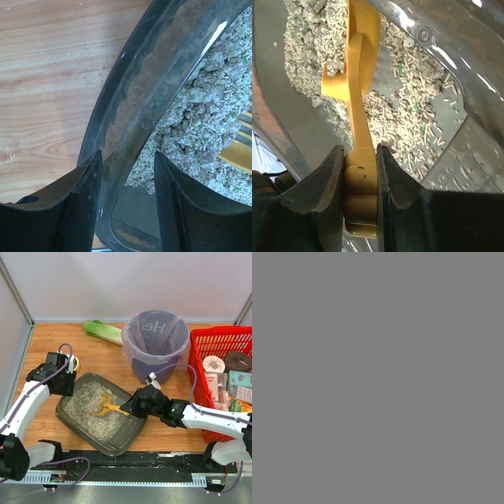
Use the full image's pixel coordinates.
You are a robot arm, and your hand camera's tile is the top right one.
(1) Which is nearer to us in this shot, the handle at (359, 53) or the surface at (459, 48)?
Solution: The surface at (459, 48)
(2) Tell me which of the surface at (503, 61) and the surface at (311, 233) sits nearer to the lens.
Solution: The surface at (311, 233)
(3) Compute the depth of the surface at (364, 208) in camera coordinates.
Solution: ~111 mm
